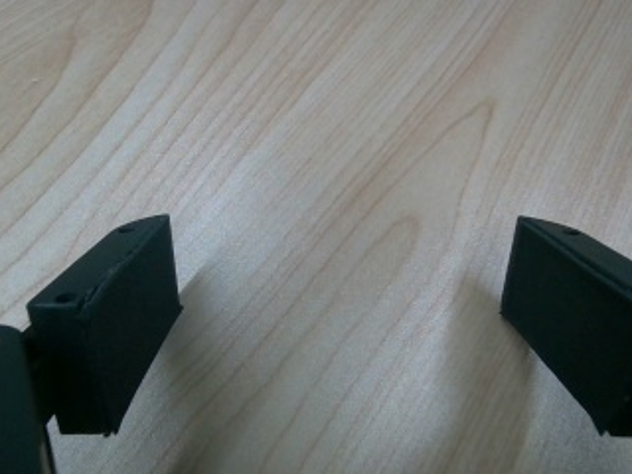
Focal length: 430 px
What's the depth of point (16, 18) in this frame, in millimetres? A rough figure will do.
roughly 145 millimeters
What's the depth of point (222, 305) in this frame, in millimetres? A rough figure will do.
roughly 102 millimeters
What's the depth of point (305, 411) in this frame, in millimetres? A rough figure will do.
roughly 92 millimeters
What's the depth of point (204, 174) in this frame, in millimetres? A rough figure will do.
roughly 118 millimeters
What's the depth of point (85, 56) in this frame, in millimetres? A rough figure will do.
roughly 138 millimeters
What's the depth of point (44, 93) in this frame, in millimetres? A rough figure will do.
roughly 130 millimeters
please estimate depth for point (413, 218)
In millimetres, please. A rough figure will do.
roughly 113 millimeters
